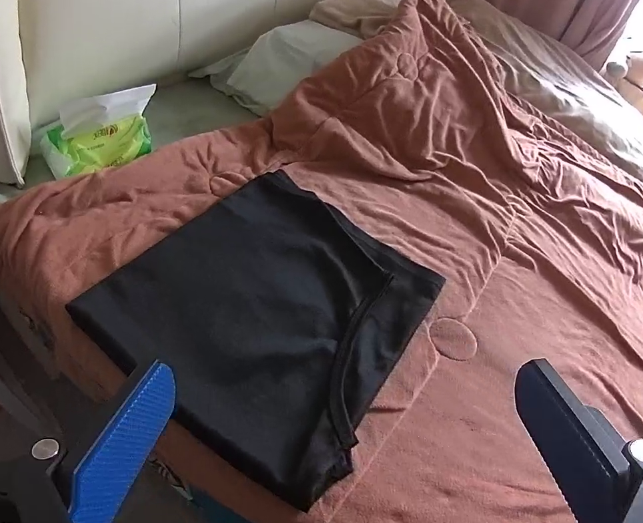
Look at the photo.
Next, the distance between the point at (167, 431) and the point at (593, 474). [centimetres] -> 28.7 centimeters
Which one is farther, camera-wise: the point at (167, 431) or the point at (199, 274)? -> the point at (199, 274)
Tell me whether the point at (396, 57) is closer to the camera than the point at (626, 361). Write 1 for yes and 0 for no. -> 0
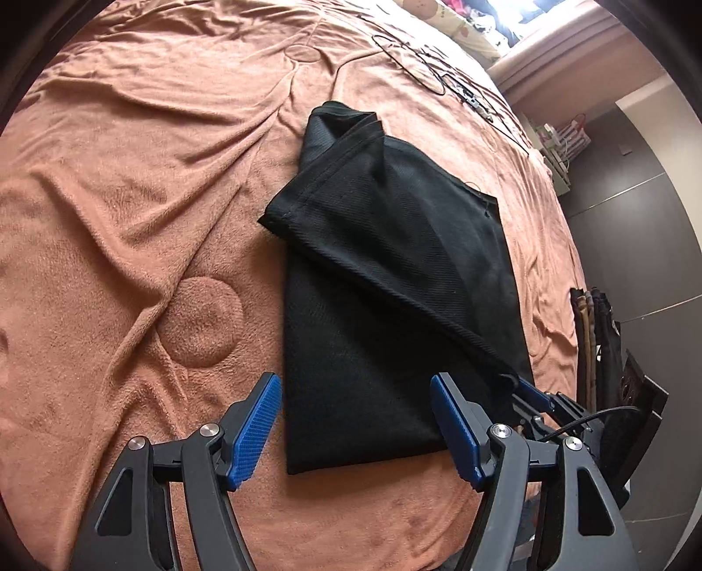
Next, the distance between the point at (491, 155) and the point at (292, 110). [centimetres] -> 37.4 centimeters
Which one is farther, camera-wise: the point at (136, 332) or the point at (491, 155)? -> the point at (491, 155)
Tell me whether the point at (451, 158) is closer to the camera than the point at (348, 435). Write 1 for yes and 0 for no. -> 0
